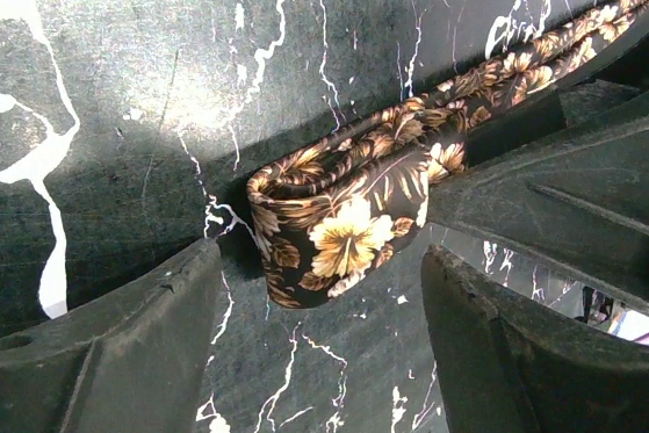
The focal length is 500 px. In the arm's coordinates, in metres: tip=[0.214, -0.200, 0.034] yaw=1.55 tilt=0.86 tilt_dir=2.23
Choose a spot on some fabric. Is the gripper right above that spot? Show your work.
Fabric: at (340, 196)
Spot straight below the gripper: (318, 250)
Error right in the picture ≈ 0.003 m
Error up in the picture ≈ 0.018 m
Picture right, in the arm's axes = (cos(yaw), sin(yaw)) = (cos(1.55), sin(1.55)) = (0.021, 1.000)
Picture up, in the arm's axes = (-sin(yaw), cos(yaw)) = (-1.000, 0.021)
Move = error right × picture right + error up × picture up = 0.003 × (0.021, 1.000) + 0.018 × (-1.000, 0.021) = (-0.018, 0.003) m
New position = tip + move = (0.214, -0.200) + (-0.018, 0.003) = (0.196, -0.197) m
Distance to move = √((-0.018)² + 0.003²) = 0.018 m
Lined up (within 0.02 m)? 0.018 < 0.02, so yes
